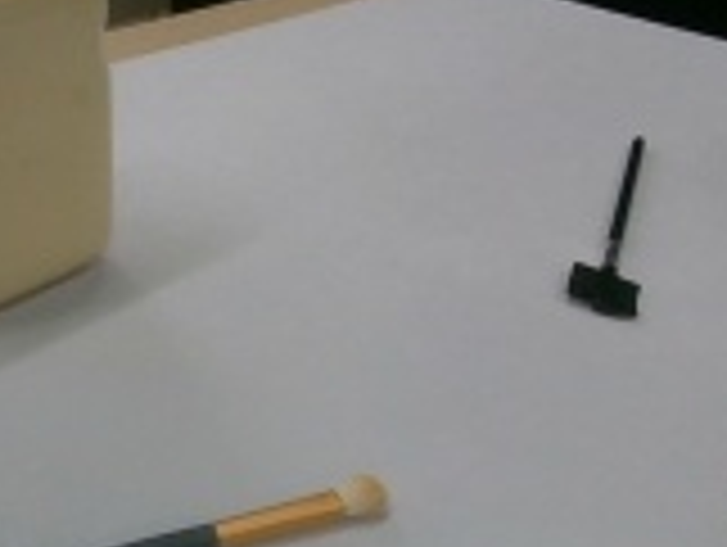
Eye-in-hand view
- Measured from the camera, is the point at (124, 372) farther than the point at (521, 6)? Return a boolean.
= False
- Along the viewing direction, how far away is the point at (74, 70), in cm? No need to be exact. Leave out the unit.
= 30
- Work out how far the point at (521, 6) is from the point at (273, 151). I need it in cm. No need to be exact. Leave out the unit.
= 31
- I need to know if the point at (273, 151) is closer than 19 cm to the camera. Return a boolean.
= False
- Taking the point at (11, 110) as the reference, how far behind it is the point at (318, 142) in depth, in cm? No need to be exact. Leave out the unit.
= 18
